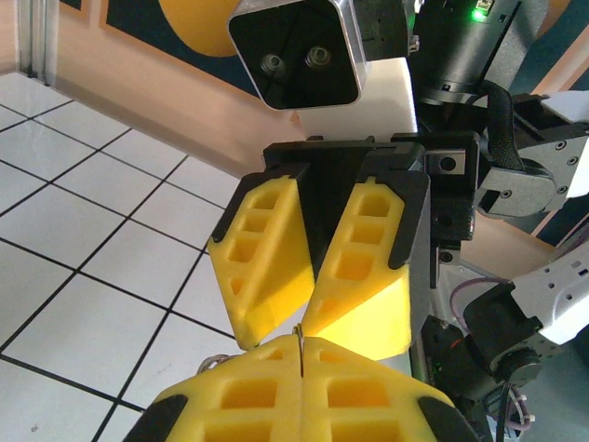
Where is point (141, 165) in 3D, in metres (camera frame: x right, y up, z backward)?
(-0.224, 0.082, -0.539)

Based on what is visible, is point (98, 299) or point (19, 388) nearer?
point (19, 388)

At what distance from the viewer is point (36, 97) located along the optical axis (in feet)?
1.813

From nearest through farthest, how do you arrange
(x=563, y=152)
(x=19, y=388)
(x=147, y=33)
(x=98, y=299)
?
(x=563, y=152) < (x=19, y=388) < (x=98, y=299) < (x=147, y=33)

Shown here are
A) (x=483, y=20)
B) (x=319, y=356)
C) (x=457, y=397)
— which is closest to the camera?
(x=319, y=356)

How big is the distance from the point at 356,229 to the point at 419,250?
0.021 m

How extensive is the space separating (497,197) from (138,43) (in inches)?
24.22

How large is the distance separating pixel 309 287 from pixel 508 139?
13.7cm

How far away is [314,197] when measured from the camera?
0.164m

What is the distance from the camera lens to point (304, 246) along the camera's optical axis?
0.505ft

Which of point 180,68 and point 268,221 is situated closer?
point 268,221

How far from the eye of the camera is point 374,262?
4.32 inches

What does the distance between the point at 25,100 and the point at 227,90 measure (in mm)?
299

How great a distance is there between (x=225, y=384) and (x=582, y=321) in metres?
0.414

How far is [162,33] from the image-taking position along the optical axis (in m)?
0.597

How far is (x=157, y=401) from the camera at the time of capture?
0.205 feet

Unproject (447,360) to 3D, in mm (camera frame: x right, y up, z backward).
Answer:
(188, -172, -450)

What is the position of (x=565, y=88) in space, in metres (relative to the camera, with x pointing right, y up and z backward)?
(0.404, 0.197, -0.545)

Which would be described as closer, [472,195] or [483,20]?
[472,195]

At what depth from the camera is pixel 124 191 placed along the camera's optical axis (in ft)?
1.585

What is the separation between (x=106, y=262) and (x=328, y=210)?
31.3 centimetres

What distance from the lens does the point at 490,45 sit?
18.3cm

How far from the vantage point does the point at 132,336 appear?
13.51 inches
